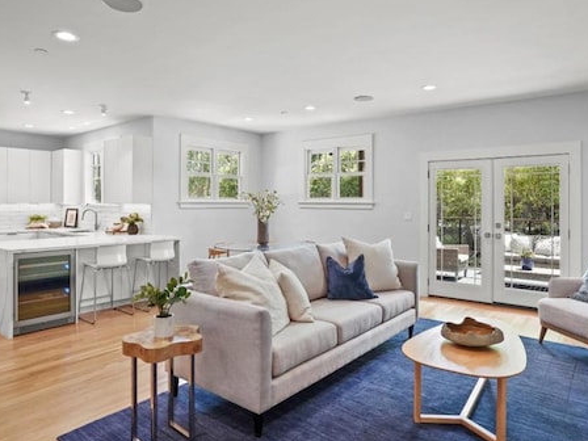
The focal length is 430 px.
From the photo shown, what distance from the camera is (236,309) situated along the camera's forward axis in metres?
2.53

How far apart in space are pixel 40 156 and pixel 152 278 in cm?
396

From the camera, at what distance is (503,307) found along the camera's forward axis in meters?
5.37

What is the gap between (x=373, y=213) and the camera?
21.2ft

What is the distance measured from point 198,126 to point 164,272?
2412 mm

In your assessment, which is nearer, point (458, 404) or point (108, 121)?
point (458, 404)

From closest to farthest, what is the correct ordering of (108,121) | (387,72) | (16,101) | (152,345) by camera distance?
(152,345) → (387,72) → (16,101) → (108,121)

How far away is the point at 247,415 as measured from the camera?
8.97 ft

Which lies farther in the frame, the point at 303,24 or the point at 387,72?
the point at 387,72

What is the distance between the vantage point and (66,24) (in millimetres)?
3055

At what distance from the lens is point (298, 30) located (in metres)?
3.13

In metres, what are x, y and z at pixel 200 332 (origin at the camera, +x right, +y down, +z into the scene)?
(-0.57, 0.68, 2.67)

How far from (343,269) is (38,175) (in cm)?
660

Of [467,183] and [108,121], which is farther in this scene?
[108,121]

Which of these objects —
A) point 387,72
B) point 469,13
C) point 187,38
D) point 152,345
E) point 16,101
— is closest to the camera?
point 152,345

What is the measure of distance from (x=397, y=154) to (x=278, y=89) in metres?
2.24

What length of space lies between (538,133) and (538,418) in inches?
140

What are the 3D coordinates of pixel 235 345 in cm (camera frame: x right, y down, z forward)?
(-34, 72, 253)

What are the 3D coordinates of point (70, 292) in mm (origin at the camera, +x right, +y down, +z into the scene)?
(-2424, 769, 4784)

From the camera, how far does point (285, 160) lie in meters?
7.59

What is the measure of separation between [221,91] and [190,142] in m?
2.04

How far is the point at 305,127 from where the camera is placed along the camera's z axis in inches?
284

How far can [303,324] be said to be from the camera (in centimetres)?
301
